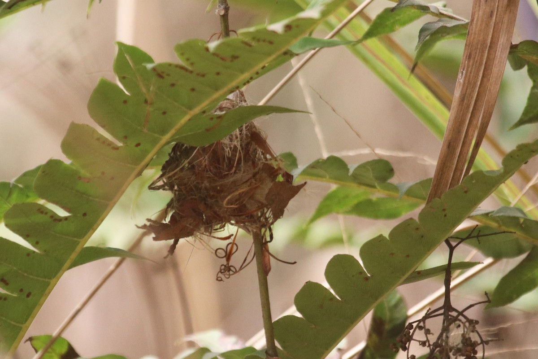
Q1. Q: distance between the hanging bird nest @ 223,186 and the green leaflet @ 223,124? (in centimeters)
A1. 5.3 cm

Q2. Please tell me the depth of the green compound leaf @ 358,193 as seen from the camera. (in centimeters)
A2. 51.3 cm

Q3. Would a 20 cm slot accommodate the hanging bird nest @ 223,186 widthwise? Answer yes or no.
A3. yes

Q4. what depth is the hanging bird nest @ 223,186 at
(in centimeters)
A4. 41.6 cm

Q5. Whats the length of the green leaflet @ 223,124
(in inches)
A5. 2.7 in

